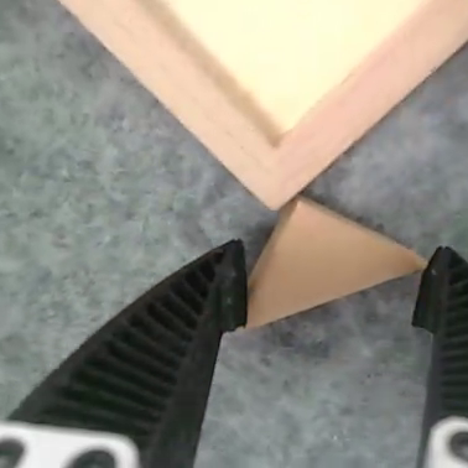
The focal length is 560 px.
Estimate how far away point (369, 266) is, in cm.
12.5
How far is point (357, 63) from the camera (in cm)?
12.0
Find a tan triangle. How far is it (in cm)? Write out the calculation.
Position in the image: (317, 256)
Edge pixels: (303, 197), (338, 298)
Size in pixels = √((338 − 303)² + (298 − 197)²) = 107 px
True size ≈ 2.5 cm
Distance from the camera = focal length × true size ÷ size in pixels = 560 × 2.5 ÷ 107 = 13.1 cm
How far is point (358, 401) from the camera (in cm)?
14.4
